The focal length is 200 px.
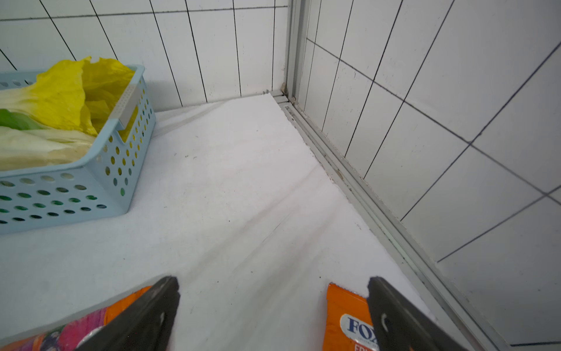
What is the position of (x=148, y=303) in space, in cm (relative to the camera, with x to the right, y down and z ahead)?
(-4.7, 4.6, 7.5)

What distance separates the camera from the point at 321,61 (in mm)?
359

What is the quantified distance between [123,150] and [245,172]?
0.478 feet

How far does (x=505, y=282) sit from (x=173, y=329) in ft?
1.02

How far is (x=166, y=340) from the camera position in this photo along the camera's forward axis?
8.6 cm

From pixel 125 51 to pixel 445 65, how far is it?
0.44m

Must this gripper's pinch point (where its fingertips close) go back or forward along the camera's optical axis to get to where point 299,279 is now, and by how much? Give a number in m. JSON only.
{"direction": "forward", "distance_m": 0.095}

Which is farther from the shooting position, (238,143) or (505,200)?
(238,143)

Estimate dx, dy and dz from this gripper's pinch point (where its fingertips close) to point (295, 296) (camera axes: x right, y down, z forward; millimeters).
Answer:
(20, 53, 84)

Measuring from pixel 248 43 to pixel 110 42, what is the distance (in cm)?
22.7

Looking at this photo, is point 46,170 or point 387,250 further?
point 387,250

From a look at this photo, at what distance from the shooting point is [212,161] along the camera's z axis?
292 mm

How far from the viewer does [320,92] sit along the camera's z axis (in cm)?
38.6

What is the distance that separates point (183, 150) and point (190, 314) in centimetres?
21.4

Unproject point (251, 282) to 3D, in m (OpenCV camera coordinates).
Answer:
(-0.020, 0.094, 0.186)

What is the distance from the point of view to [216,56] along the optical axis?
378mm

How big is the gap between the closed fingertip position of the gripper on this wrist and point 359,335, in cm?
10.3

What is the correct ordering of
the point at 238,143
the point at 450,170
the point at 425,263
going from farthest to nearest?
the point at 238,143 → the point at 425,263 → the point at 450,170

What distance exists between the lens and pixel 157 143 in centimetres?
31.4

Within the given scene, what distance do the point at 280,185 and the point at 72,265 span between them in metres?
0.23

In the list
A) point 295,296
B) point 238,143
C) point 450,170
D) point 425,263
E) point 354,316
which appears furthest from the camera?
point 238,143

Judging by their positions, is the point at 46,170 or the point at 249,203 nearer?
the point at 46,170

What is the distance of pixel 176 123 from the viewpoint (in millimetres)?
354

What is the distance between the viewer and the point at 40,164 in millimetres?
178

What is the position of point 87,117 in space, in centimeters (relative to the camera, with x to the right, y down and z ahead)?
(-21.0, -6.2, 22.3)

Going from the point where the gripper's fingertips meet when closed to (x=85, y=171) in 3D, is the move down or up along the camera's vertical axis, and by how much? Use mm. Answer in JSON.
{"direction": "up", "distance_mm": 54}

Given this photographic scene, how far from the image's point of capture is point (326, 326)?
15.5cm
